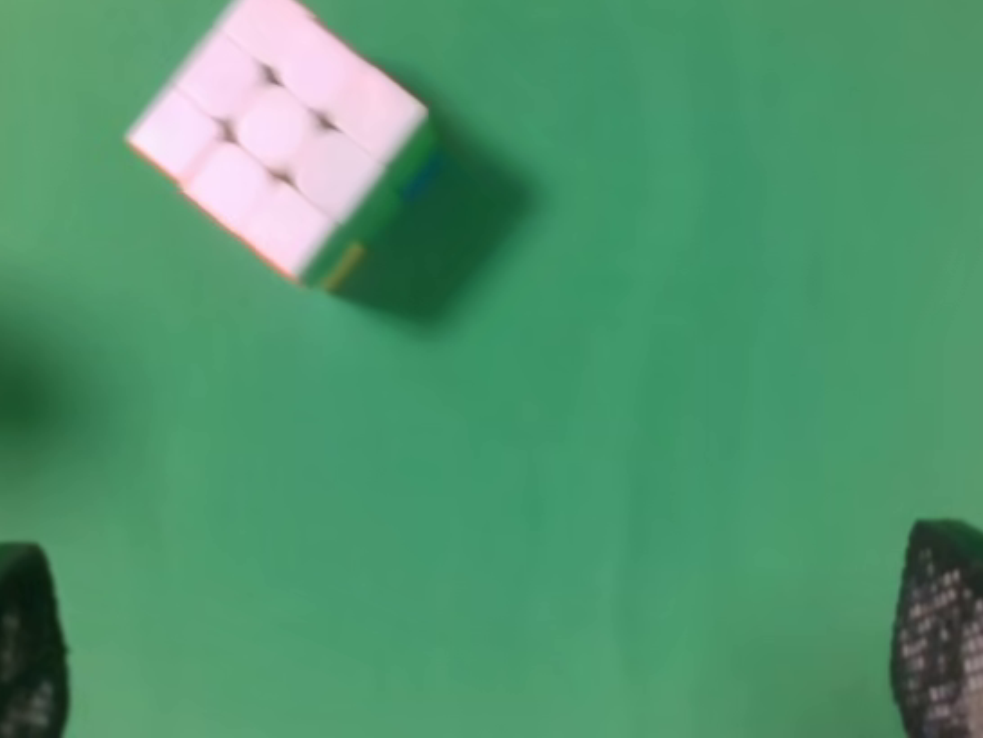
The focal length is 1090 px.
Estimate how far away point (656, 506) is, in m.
0.331
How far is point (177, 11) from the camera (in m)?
0.351
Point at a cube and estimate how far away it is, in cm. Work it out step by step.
Pixel: (279, 132)
Edges: (189, 56), (389, 218)
Apparent span = √((389 - 189)² + (218 - 56)²) = 257 px
Real span ≈ 7.4 cm
Distance = focal length × real span / apparent span = 1090 × 7.4 / 257 = 31.4 cm
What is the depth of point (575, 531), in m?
0.331
